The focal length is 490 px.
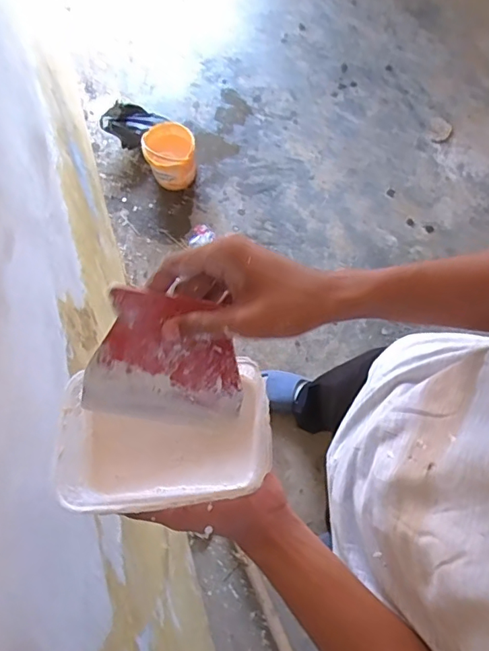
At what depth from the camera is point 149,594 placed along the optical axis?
2.819 ft

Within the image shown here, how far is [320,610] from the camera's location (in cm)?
38.3

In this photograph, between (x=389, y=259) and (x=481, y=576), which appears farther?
(x=389, y=259)

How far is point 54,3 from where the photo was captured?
1853mm

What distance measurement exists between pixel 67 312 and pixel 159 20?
63.96 inches

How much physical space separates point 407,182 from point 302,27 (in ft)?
2.320

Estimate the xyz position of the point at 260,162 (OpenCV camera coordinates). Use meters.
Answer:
(0.054, -0.561, 1.693)

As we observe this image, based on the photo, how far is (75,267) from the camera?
97.8cm

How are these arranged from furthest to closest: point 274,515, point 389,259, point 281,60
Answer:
1. point 281,60
2. point 389,259
3. point 274,515

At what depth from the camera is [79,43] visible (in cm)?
191.8

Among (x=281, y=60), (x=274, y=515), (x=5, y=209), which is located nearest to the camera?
(x=274, y=515)

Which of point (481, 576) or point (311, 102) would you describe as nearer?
point (481, 576)

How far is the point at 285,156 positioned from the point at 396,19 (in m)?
0.719

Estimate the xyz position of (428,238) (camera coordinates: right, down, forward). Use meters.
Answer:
(0.614, -0.291, 1.642)

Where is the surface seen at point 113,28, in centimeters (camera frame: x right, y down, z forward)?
(-51.3, -116.5, 193.1)

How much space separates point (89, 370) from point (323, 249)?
4.364ft

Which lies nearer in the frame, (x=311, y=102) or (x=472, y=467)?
(x=472, y=467)

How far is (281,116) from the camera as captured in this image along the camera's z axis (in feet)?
5.694

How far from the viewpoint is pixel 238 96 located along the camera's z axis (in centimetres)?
174.3

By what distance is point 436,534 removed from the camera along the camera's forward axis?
0.342 metres

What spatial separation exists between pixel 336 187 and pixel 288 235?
9.74 inches

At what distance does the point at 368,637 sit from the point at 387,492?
10.7 cm

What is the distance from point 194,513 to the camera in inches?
15.87
